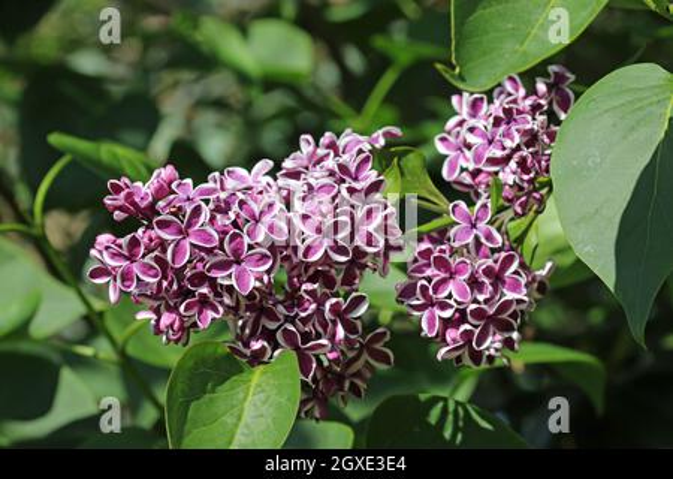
Q: How far does the camera sit from the green leaf @ (x=437, y=425)? Tell me briefly.
A: About 74.2 centimetres.
Q: Give the depth of the spot at pixel (x=250, y=234) relative to the camera. Answer in a sentence.
A: The spot at pixel (x=250, y=234) sits about 65.1 centimetres away.
Q: Estimate depth: the heart-shaped leaf @ (x=231, y=400). Answer in a sentence.
A: The heart-shaped leaf @ (x=231, y=400) sits about 65.2 centimetres away.
